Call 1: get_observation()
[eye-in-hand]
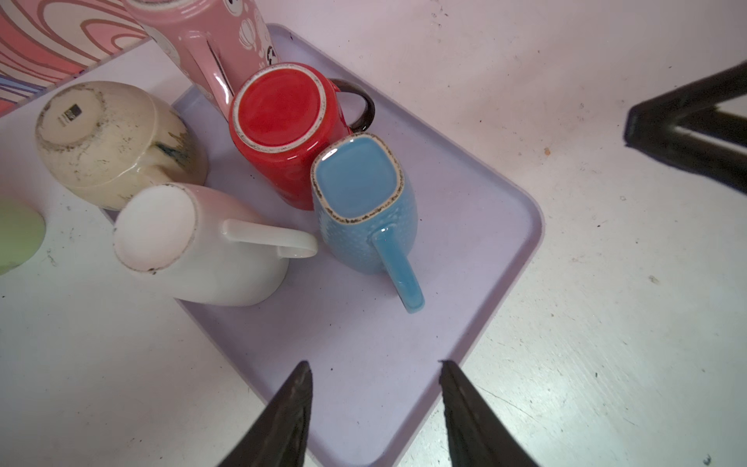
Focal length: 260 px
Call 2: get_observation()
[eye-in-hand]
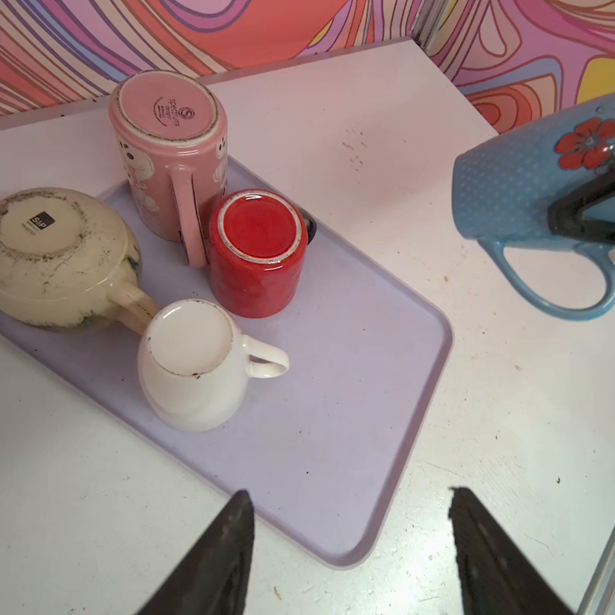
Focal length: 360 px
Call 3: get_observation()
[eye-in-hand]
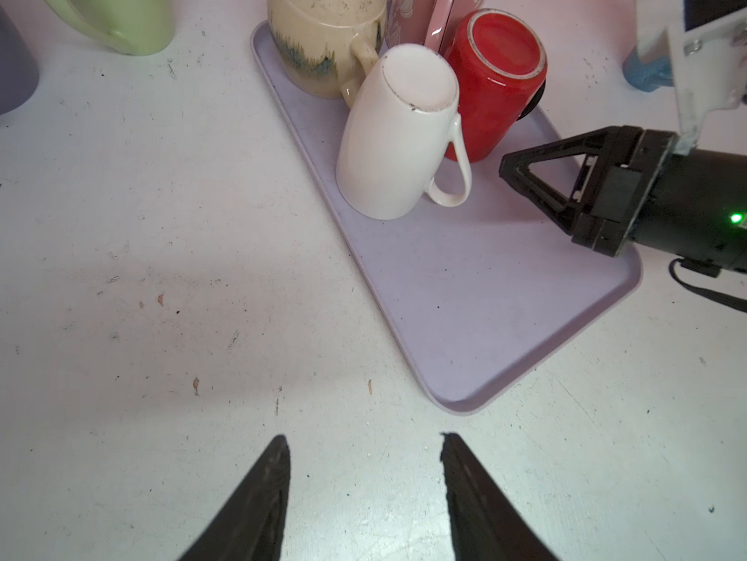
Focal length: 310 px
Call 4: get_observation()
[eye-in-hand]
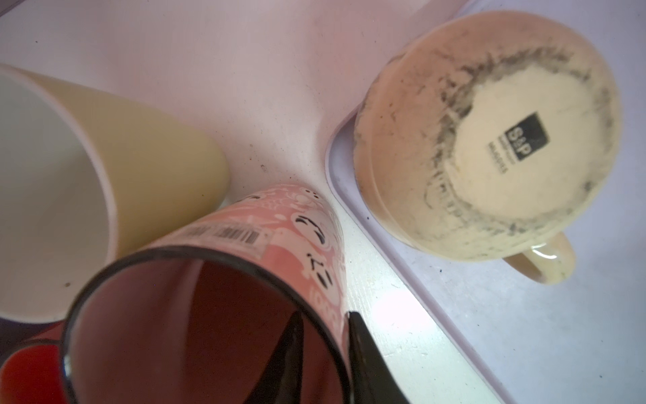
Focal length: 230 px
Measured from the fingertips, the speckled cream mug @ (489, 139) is 9 centimeters away.
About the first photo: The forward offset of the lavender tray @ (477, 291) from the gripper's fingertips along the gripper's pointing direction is 12 centimeters.
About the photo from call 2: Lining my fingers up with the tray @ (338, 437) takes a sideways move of 1 centimeter left.
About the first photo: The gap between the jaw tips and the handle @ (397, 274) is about 8 centimeters.
